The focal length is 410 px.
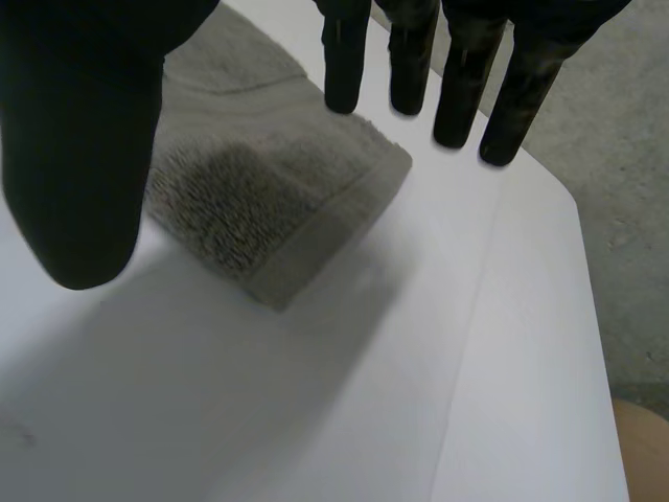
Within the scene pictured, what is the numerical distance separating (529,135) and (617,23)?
0.539 feet

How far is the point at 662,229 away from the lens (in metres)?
0.60

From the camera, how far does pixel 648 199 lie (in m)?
0.59

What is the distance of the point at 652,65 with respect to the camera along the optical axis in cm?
51.9

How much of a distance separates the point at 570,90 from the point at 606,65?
4.8 centimetres

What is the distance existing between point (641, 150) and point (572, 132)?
9.1 centimetres

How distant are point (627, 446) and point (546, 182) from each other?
358mm

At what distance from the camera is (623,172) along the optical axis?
58.7 cm

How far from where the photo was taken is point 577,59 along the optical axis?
0.55 m

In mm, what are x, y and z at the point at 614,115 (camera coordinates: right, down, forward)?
(389, -181, 560)

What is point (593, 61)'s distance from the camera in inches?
21.30

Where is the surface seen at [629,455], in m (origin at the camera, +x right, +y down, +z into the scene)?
(0.224, 0.156, 0.306)

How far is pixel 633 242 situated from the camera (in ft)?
2.06

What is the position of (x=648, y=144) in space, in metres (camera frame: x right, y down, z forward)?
(0.436, -0.141, 0.560)

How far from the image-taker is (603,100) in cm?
55.7

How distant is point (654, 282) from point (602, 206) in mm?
157

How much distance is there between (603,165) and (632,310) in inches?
10.33

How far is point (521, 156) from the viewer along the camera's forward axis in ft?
1.92
